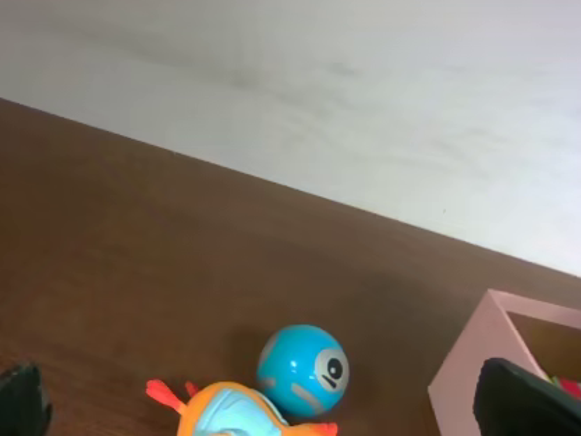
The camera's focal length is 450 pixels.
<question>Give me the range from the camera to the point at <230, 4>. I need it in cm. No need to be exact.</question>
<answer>The point at <230, 4> sits about 55 centimeters away.</answer>
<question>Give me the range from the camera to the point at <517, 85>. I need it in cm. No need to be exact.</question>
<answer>The point at <517, 85> sits about 54 centimeters away.</answer>
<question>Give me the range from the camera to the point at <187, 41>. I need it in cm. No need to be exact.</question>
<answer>The point at <187, 41> sits about 58 centimeters away.</answer>
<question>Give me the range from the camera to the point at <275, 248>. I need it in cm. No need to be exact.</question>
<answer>The point at <275, 248> sits about 48 centimeters away.</answer>
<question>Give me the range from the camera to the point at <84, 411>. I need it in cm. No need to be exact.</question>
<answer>The point at <84, 411> sits about 26 centimeters away.</answer>
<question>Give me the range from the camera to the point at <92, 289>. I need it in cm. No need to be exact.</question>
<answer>The point at <92, 289> sits about 36 centimeters away.</answer>
